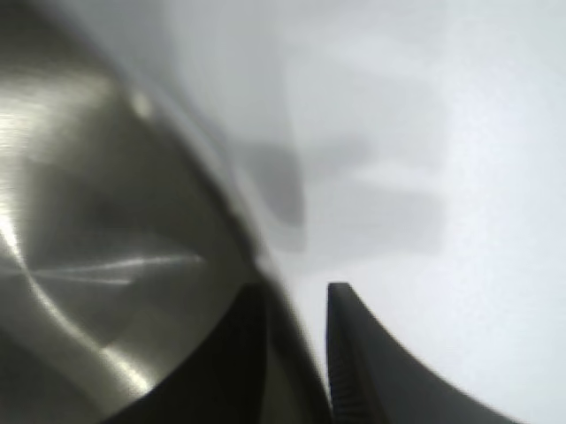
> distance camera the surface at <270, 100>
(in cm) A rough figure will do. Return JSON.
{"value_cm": 16}
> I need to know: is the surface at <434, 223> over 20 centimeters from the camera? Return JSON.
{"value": false}
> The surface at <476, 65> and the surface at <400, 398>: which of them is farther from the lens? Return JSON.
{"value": "surface at <476, 65>"}
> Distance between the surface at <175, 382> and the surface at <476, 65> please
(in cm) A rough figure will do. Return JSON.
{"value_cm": 13}
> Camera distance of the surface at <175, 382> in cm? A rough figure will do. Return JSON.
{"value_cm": 7}
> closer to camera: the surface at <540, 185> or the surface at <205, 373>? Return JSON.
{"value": "surface at <205, 373>"}
